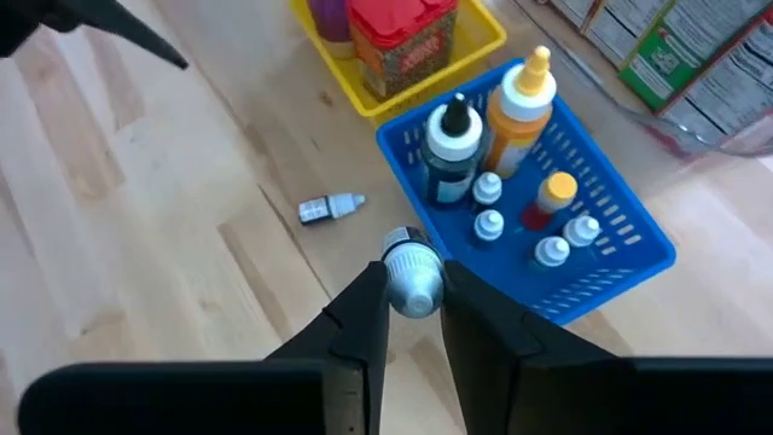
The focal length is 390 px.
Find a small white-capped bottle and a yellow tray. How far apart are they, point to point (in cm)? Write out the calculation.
Small white-capped bottle: at (581, 228), depth ≈ 23.1 cm
Yellow tray: at (478, 32), depth ≈ 27.6 cm
Difference across the image ≈ 14.6 cm
Depth difference = 27.6 − 23.1 = 4.5 cm
Straight-line distance = √(difference across the image² + depth difference²) = √(14.6² + 4.5²) = 15.3 cm
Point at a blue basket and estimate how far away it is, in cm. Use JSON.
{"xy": [632, 253], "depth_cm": 23.3}
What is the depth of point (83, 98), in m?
0.346
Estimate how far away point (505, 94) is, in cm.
20.3
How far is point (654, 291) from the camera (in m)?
0.259
